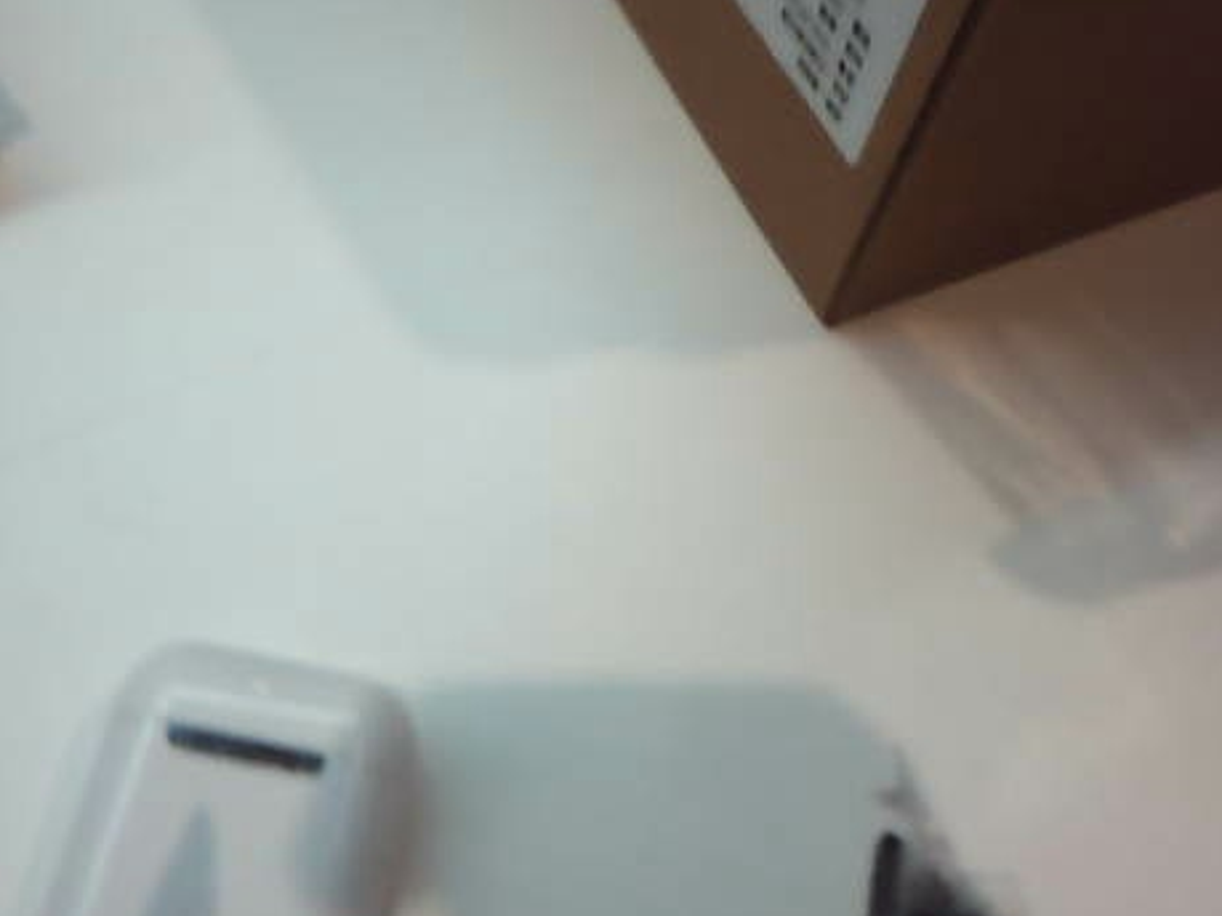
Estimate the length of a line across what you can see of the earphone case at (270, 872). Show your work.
True size ≈ 4.6 cm
Edge pixels: (64, 827), (397, 900)
Apparent size = √((397 - 64)² + (900 - 827)²) = 341 px
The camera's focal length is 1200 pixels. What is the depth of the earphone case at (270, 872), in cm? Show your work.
Depth = focal length · true size / apparent size = 1200 · 4.6 / 341 = 16.2 cm
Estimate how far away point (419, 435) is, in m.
0.21
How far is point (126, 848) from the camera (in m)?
0.16
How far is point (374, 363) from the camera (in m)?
0.22
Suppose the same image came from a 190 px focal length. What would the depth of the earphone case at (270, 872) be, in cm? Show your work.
Depth = focal length · true size / apparent size = 190 · 4.6 / 341 = 2.6 cm
